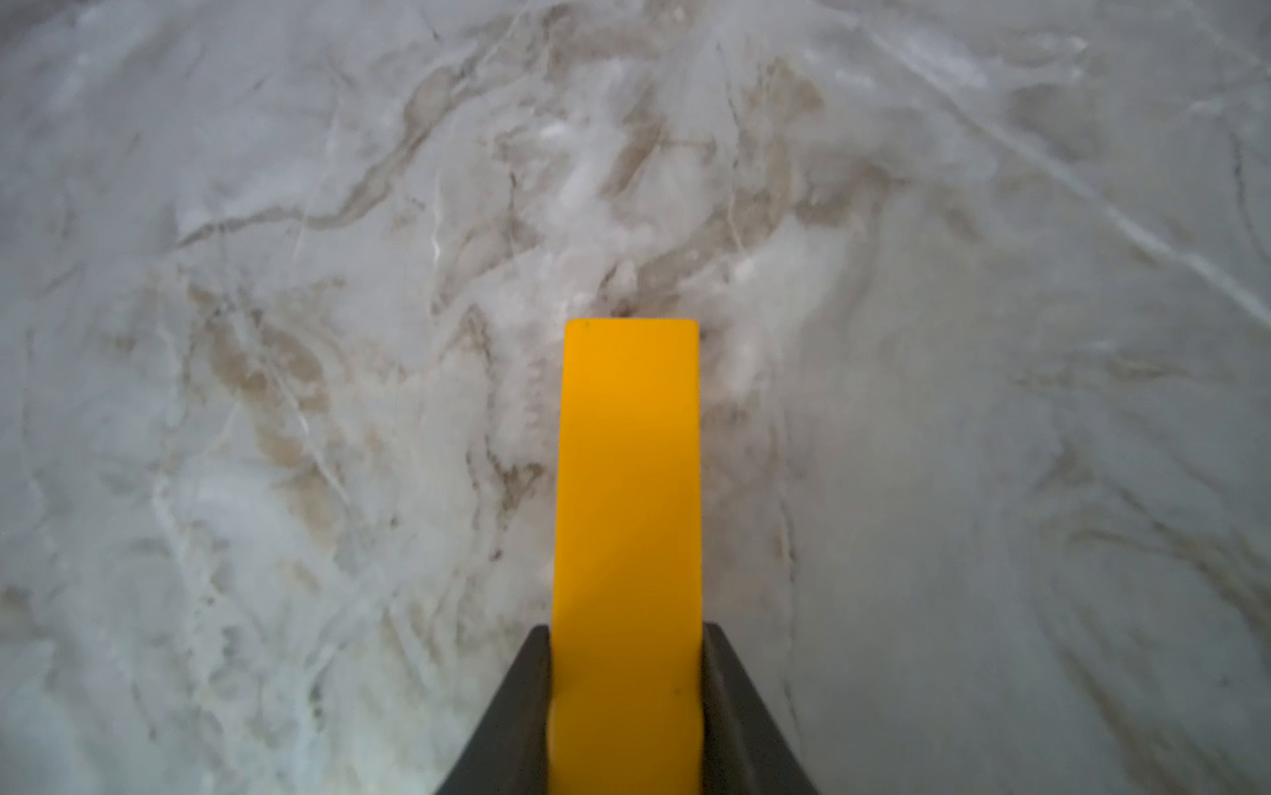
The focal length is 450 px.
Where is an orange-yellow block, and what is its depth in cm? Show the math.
Position in the image: (624, 719)
Opposite edges: (555, 557), (700, 557)
Apparent span = 700 - 555 = 145 px
Actual span: about 2.8 cm
Distance from the camera = focal length * actual span / apparent span = 450 * 2.8 / 145 = 8.7 cm
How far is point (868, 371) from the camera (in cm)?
10.8
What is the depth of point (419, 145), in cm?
12.2
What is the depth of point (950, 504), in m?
0.102
